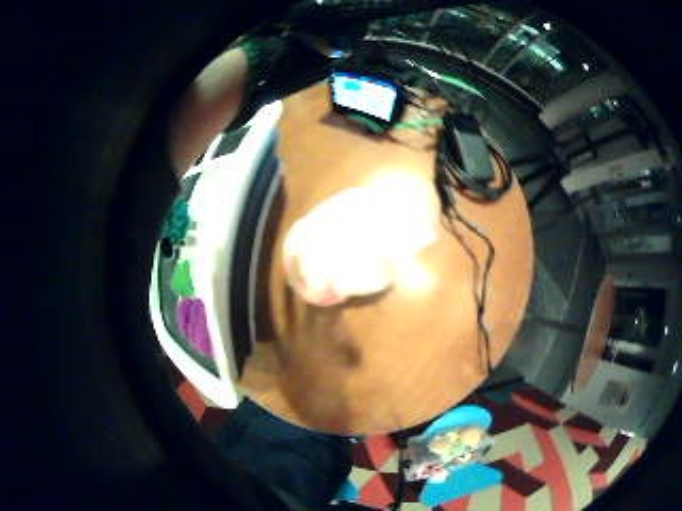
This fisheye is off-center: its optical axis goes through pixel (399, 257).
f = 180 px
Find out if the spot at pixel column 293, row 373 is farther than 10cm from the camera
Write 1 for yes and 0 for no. 1
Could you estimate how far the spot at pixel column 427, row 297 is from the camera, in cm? Roughly 25.2cm.
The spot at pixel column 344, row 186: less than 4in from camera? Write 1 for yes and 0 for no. 0
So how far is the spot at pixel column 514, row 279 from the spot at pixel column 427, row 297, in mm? Roughly 182mm in a straight line.
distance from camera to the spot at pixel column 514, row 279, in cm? The camera is 28.5cm from the spot at pixel column 514, row 279.
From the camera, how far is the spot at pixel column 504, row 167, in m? About 0.302m from the camera.
